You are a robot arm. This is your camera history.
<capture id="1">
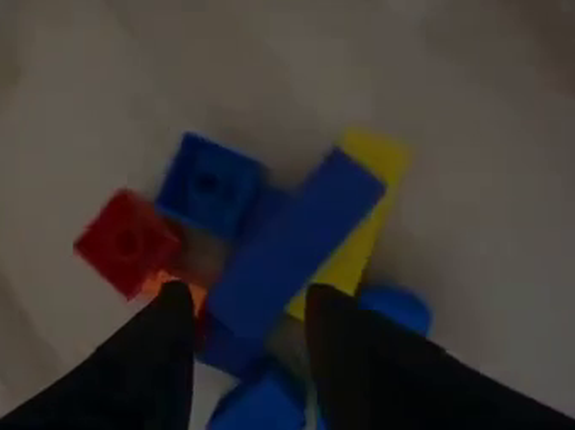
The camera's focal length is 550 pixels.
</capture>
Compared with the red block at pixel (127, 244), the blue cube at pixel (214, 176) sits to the right in the photo.
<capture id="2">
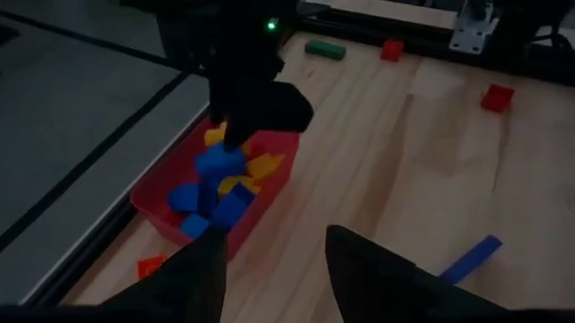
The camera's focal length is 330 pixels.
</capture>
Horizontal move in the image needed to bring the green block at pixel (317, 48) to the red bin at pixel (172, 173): left.
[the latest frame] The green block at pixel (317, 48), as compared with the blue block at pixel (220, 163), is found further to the right in the image.
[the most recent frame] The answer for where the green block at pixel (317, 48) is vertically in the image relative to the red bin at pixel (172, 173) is up.
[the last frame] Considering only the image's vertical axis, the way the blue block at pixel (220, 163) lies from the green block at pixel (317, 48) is down.
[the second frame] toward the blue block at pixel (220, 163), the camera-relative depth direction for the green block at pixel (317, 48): closer
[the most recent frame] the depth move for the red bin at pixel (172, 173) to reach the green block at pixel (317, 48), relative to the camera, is farther
